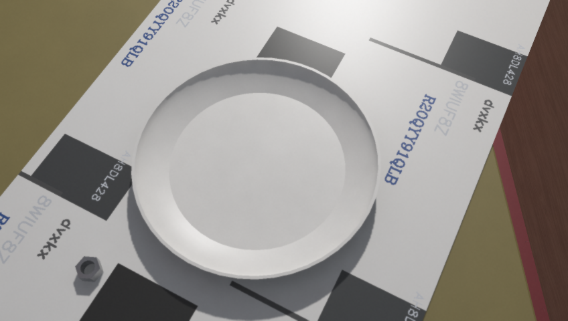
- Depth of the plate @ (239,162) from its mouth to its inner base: 1.5 cm
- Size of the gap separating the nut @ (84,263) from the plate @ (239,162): 4.4 cm
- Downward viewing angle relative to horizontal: 63°
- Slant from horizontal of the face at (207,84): 31°
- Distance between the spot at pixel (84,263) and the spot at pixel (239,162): 13.7 cm
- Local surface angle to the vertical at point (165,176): 68°
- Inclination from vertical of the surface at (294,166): 90°
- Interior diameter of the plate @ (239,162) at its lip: 18.6 cm
